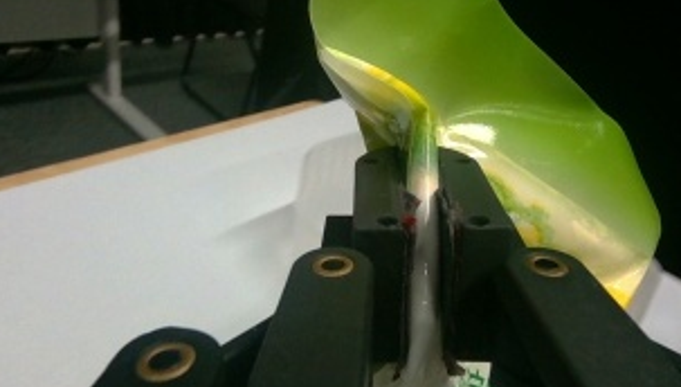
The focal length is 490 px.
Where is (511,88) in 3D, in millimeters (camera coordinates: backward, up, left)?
(-142, 31, -51)

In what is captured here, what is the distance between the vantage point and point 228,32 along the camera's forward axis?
2.49 m

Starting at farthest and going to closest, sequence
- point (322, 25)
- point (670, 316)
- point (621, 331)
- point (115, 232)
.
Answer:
point (670, 316), point (115, 232), point (322, 25), point (621, 331)

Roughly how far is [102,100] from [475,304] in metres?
1.88

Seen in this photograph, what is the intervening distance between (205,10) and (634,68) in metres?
2.04

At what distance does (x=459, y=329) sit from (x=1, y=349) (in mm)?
302

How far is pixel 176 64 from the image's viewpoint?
7.023ft

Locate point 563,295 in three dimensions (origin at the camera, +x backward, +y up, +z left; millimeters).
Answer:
(-62, -13, -29)

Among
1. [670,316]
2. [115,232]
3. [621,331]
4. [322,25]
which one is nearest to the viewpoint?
[621,331]

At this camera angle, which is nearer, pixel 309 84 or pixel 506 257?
pixel 506 257

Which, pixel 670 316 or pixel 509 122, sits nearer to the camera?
pixel 509 122

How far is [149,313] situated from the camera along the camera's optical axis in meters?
0.32

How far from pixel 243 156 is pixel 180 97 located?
4.964 feet

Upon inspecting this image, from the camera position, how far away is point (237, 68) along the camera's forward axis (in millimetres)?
2218

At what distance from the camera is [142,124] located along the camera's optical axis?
5.355 ft

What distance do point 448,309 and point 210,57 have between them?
2.37 m

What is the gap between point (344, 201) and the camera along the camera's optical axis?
40.6 cm

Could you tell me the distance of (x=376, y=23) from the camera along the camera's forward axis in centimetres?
12.9

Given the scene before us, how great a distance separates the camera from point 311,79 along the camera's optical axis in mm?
1492

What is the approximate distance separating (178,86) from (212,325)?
180.9 centimetres

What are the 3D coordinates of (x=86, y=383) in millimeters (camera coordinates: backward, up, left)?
(-278, -104, 139)

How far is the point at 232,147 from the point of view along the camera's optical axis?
509 mm

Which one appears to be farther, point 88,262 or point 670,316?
point 670,316
